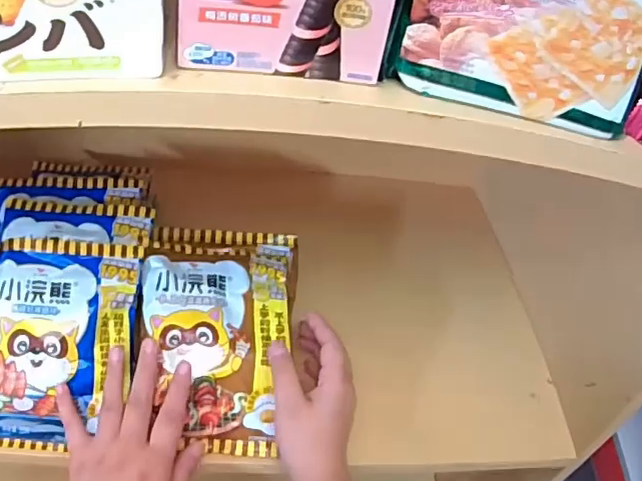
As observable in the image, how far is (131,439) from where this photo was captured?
40.5 centimetres

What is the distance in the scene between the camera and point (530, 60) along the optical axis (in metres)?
0.260

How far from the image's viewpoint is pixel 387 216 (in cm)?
72.1

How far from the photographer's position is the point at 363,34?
0.248m

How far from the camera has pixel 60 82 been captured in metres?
0.232

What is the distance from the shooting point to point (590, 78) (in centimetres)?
26.7

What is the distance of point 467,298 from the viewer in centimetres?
65.2

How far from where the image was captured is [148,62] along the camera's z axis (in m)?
0.236
